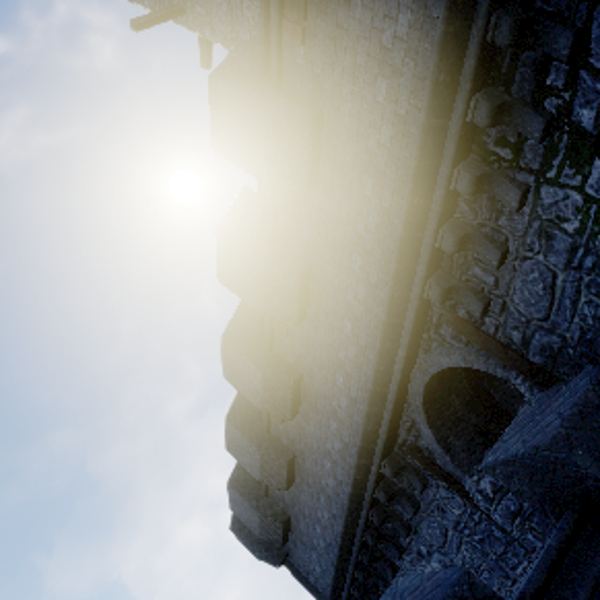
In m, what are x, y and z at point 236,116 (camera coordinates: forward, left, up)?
(9.23, 0.92, 2.67)

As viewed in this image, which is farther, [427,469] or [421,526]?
[421,526]

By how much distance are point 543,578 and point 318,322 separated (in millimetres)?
5792

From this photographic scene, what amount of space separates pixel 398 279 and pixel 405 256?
1.52 feet

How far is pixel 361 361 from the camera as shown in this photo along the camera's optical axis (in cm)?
1149

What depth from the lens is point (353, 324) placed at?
1105 cm

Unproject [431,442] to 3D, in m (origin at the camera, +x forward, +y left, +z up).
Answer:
(12.11, -2.31, -2.40)

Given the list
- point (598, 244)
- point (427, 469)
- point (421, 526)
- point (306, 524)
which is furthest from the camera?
point (306, 524)

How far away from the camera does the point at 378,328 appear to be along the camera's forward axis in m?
10.6

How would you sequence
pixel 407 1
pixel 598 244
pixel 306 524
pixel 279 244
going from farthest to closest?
pixel 306 524, pixel 279 244, pixel 598 244, pixel 407 1

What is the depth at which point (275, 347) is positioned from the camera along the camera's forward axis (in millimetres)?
13376

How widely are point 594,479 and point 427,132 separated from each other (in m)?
4.07

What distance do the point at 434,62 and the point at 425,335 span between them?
4.85 m

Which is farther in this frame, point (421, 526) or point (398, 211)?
point (421, 526)

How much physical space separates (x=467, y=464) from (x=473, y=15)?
8042 mm

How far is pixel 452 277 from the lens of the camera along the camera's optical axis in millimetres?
9489

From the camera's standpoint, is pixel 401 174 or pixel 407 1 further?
pixel 401 174

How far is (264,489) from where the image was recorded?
17.7 metres

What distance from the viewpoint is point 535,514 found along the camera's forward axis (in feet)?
38.1

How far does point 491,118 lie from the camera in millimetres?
7211

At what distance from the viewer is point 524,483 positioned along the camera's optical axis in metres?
7.83

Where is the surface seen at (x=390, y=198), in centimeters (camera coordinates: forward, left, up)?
(879, -123, 139)

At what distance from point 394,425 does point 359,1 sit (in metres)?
7.73
